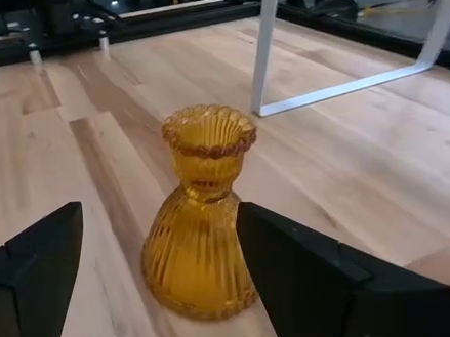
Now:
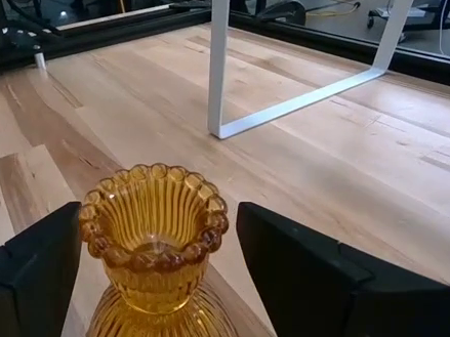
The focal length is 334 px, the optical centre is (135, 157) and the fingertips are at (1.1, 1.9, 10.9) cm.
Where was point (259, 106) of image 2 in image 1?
[300, 91]
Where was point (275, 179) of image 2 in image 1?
[306, 150]
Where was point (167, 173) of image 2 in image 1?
[219, 110]
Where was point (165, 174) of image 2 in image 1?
[217, 111]
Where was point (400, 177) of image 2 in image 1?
[420, 156]
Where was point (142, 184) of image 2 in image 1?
[203, 118]
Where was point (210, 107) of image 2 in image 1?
[254, 87]
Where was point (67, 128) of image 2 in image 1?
[128, 100]
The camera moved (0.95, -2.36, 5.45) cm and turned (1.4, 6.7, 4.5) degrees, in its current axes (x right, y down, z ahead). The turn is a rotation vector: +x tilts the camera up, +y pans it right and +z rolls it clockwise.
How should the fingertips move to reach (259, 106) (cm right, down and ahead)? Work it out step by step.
In image 1: (300, 91)
Lens distortion: small
With the camera's turn undone = (300, 91) rotated by (-1.4, -6.7, -4.5) degrees = (248, 92)
Disparity in y = 92 − 106 = -14 px
Pixels from centre = 92 − 157 = -65 px
Depth = (focal length × move down − pixels from centre × move ahead) / disparity = (334 × (-2.36) − (-65) × 5.45) / (-14) = (-788.24 − (-354.25)) / (-14) = -433.99 / (-14) = 31.0 cm
Right of the camera = (x − centre x) × depth / focal length = (259 − 135) × 31.0 / 334 = 11.5 cm
Down from the camera = (y − centre y) × depth / focal length = (106 − 157) × 31.0 / 334 = -4.7 cm
Offset = (right, down, depth) − fingertips = (11.5, -4.7, 31.0) − (1.1, 1.9, 10.9) = (10.4, -6.6, 20.1) cm
Would the fingertips close on that exact spot? no
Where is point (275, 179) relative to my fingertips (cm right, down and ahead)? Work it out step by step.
In image 1: (306, 150)
Lens distortion: small
With the camera's turn undone = (306, 150) rotated by (-1.4, -6.7, -4.5) degrees = (259, 147)
Disparity in y = 147 − 179 = -32 px
Pixels from centre = 147 − 157 = -10 px
Depth = (focal length × move down − pixels from centre × move ahead) / disparity = (334 × (-2.36) − (-10) × 5.45) / (-32) = (-788.24 − (-54.5)) / (-32) = -733.74 / (-32) = 22.9 cm
Right of the camera = (x − centre x) × depth / focal length = (275 − 135) × 22.9 / 334 = 9.6 cm
Down from the camera = (y − centre y) × depth / focal length = (179 − 157) × 22.9 / 334 = 1.5 cm
Offset = (right, down, depth) − fingertips = (9.6, 1.5, 22.9) − (1.1, 1.9, 10.9) = (8.5, -0.4, 12.0) cm
Would the fingertips close on that exact spot? no
